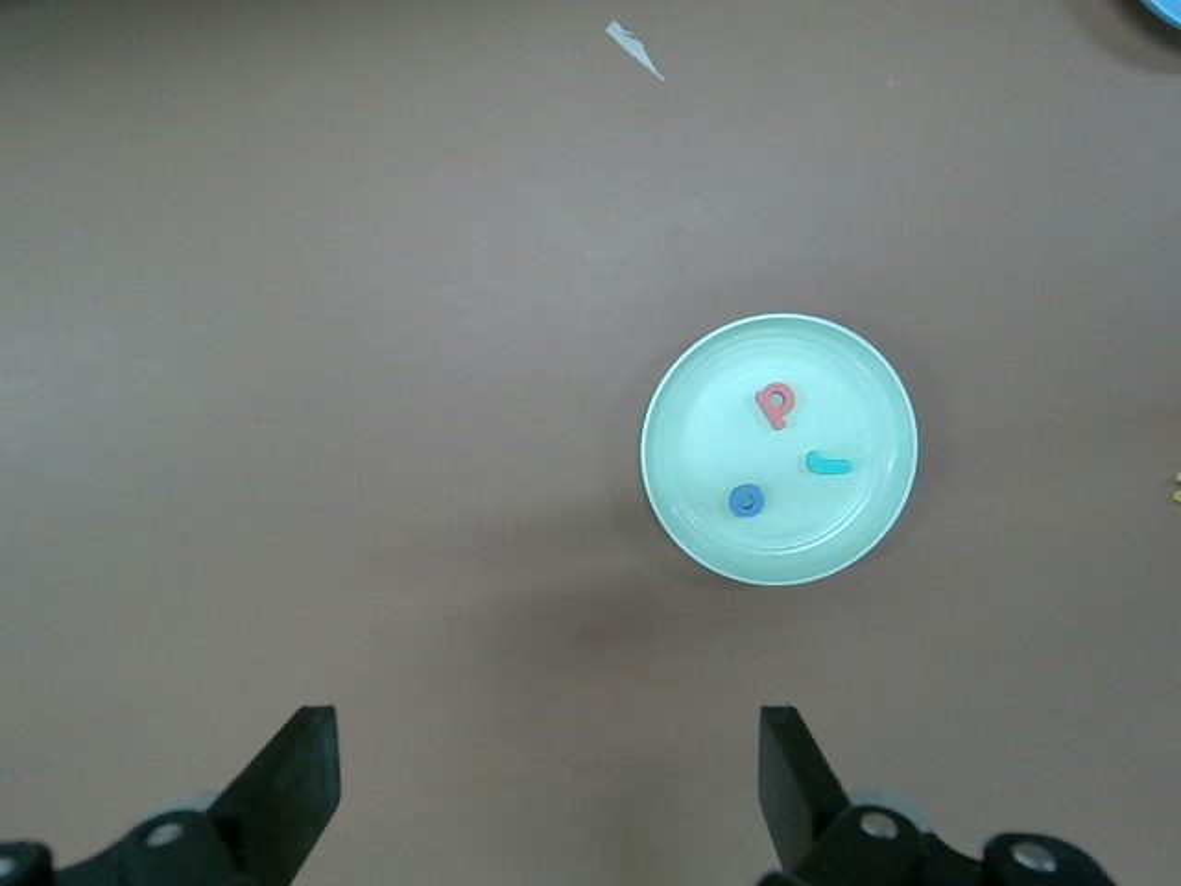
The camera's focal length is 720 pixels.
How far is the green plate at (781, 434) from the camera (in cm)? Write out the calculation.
Actual size ≈ 19.6 cm
Edges: (681, 547), (877, 351)
Size in pixels = √((877 - 681)² + (547 - 351)²) = 277 px
Distance = focal length × actual size / size in pixels = 720 × 19.6 / 277 = 50.9 cm
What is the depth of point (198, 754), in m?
0.594
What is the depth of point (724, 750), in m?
0.571
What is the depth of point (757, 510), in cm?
53.7
